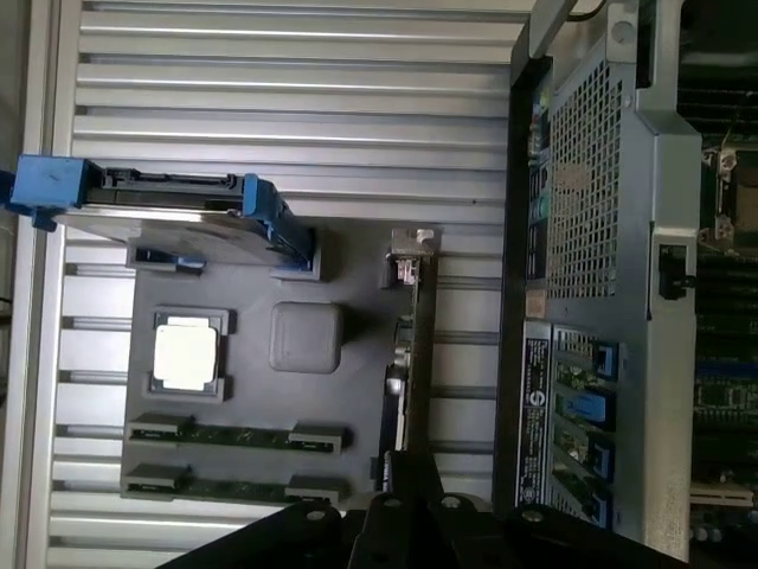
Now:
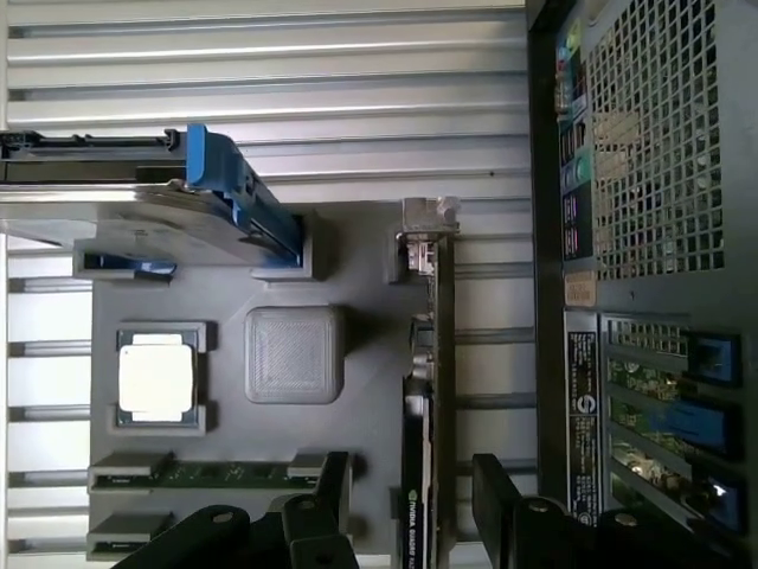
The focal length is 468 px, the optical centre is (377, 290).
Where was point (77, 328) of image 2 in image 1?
[119, 308]
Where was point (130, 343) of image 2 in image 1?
[166, 323]
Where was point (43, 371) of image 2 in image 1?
[89, 342]
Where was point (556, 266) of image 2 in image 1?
[520, 283]
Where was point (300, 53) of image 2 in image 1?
[320, 91]
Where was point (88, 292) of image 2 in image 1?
[131, 278]
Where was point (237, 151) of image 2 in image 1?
[275, 190]
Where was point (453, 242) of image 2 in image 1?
[437, 257]
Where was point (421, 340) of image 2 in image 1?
[402, 336]
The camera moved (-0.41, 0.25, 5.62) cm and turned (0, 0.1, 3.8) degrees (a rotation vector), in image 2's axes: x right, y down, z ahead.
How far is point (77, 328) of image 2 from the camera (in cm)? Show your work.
Same point in image 1: (119, 308)
Lens distortion: small
Corrected for the turn = (119, 308) rotated by (0, -0.1, -3.8) degrees = (120, 325)
Disparity in x = 120 − 77 = 43 px
Pixels from centre = 120 − 377 = -257 px
Depth = (focal length × move right − pixels from centre × move ahead) / disparity = (468 × (-0.41) − (-257) × 5.62) / 43 = (-191.88 − (-1444.34)) / 43 = 1252.46 / 43 = 29.1 cm
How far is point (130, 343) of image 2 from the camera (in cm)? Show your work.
Same point in image 1: (166, 323)
Lens distortion: small
Corrected for the turn = (166, 323) rotated by (0, -0.1, -3.8) degrees = (168, 337)
Disparity in x = 168 − 130 = 38 px
Pixels from centre = 168 − 377 = -209 px
Depth = (focal length × move right − pixels from centre × move ahead) / disparity = (468 × (-0.41) − (-209) × 5.62) / 38 = (-191.88 − (-1174.58)) / 38 = 982.7 / 38 = 25.9 cm
